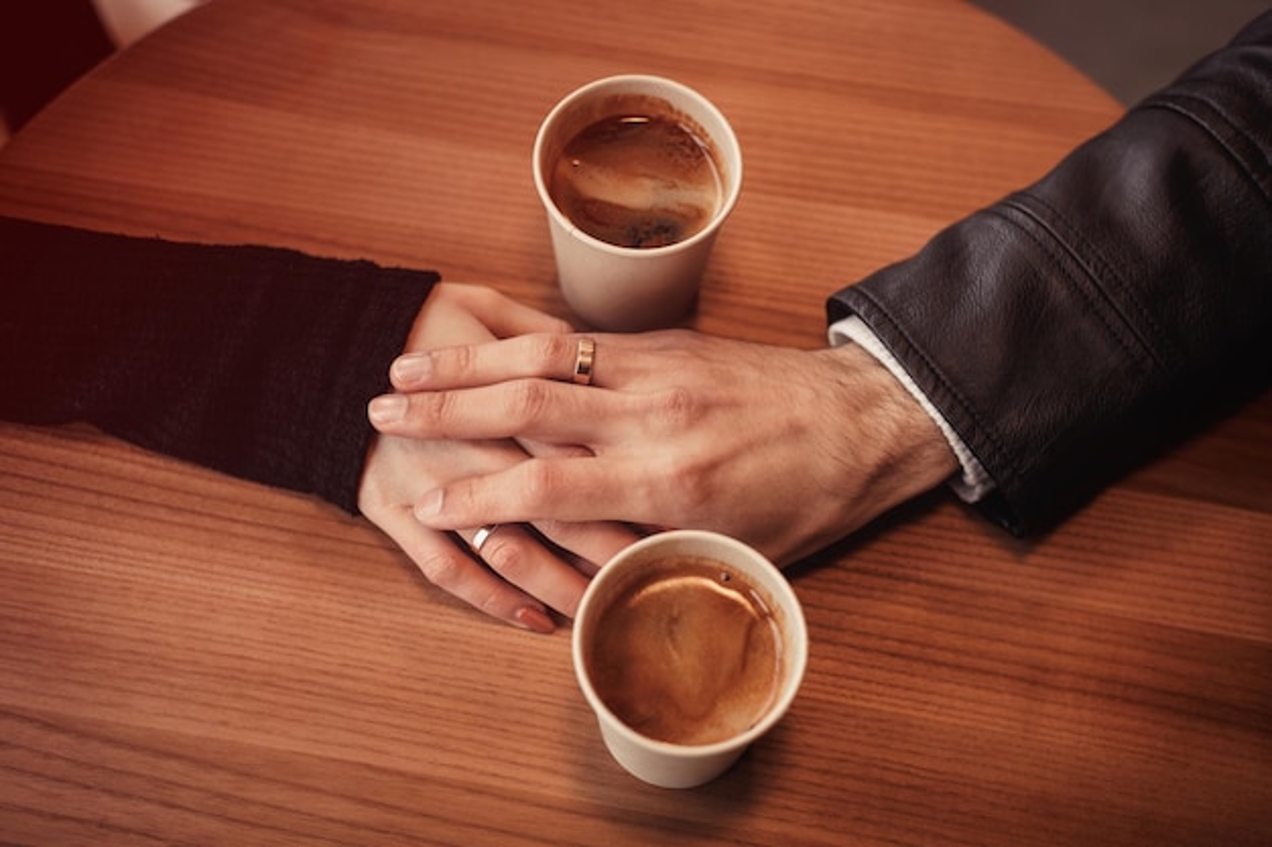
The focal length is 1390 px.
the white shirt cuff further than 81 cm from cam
No
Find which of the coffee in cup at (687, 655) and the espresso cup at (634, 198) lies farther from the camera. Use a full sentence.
Seen from the camera, of the coffee in cup at (687, 655) and the espresso cup at (634, 198) the further one is the espresso cup.
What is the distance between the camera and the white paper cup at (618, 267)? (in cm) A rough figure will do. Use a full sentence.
The z-distance from the camera to the white paper cup at (618, 267) is 51 cm.
